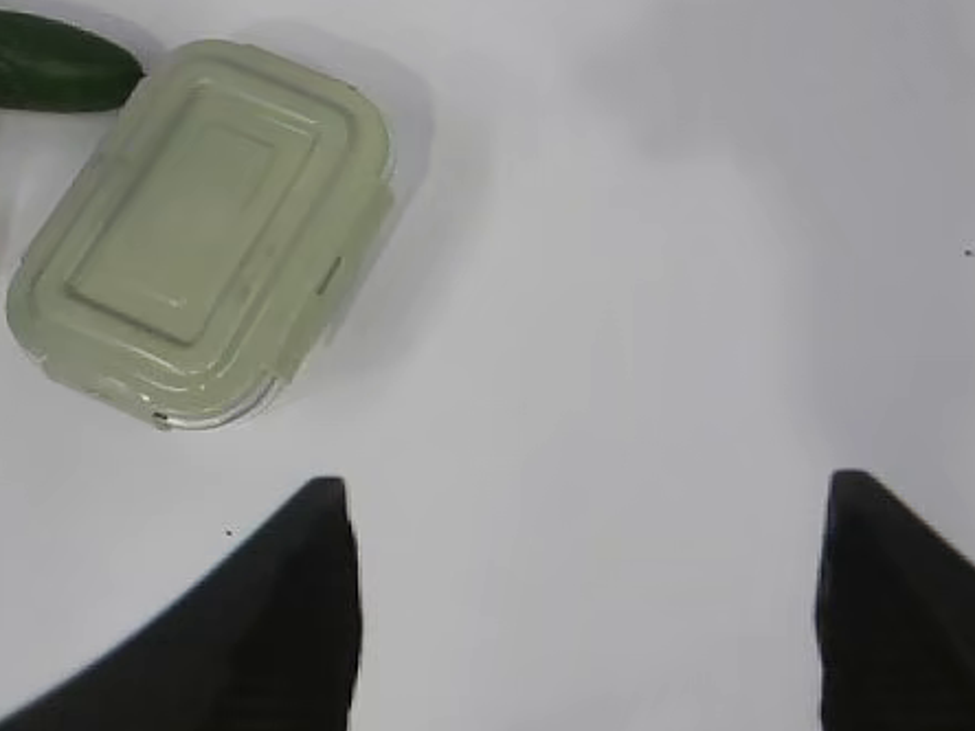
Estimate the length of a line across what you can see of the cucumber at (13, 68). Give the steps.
Real size ≈ 4.0 cm
Edges: (11, 109), (16, 12)
Size in pixels = √((16 - 11)² + (109 - 12)²) = 97 px
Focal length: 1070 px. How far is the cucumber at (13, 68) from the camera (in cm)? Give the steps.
Depth = focal length × real size / size in pixels = 1070 × 4.0 / 97 = 44.1 cm
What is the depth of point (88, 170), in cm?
40.4
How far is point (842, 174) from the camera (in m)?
0.462
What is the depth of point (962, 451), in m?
0.424
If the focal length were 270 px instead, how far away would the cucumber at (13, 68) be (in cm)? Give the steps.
Depth = focal length × real size / size in pixels = 270 × 4.0 / 97 = 11.1 cm
